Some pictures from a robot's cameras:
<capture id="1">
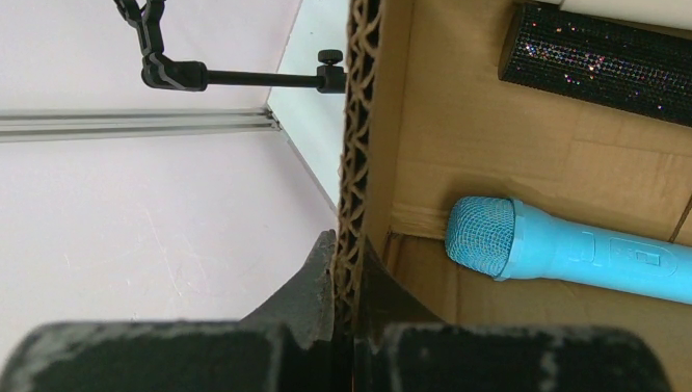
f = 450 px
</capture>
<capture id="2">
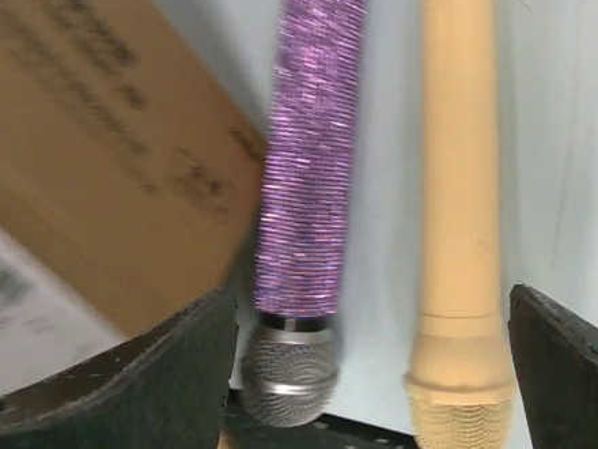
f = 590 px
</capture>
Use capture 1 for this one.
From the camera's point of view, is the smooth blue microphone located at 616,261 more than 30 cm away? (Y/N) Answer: N
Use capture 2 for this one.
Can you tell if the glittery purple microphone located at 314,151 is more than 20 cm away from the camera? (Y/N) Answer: Y
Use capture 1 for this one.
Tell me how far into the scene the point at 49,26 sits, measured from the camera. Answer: Around 53.3 cm.
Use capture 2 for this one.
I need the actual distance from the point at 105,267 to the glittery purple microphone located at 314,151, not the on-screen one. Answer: About 10.9 cm, straight-line.
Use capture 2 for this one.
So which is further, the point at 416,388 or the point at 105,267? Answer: The point at 416,388 is deeper.
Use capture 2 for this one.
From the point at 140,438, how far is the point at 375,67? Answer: Somewhere around 23.2 cm.
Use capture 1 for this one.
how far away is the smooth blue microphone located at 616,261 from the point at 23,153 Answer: ~67.4 cm
